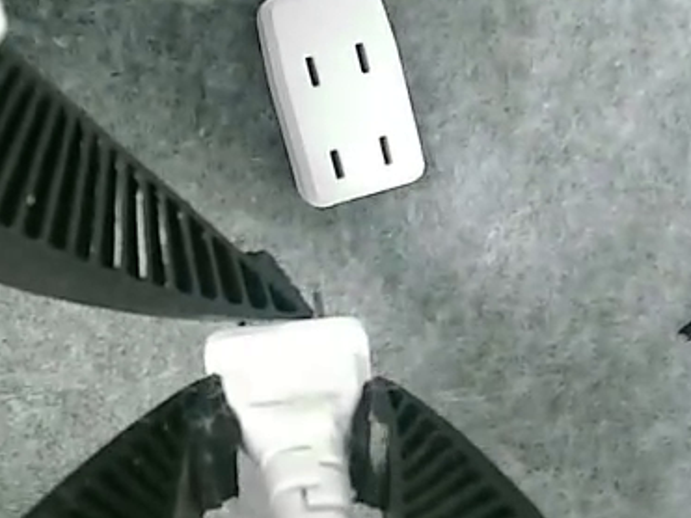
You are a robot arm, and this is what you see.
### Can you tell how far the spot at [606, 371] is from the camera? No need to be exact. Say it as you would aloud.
Twenty-four centimetres

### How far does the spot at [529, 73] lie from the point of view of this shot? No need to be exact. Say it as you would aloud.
Twenty-two centimetres

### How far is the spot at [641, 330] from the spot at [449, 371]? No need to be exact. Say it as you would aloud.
Six centimetres

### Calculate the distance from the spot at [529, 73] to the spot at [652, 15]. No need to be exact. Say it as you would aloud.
Four centimetres

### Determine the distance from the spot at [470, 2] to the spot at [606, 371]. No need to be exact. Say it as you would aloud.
Eleven centimetres

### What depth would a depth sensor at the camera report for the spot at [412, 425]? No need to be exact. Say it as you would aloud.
Twelve centimetres

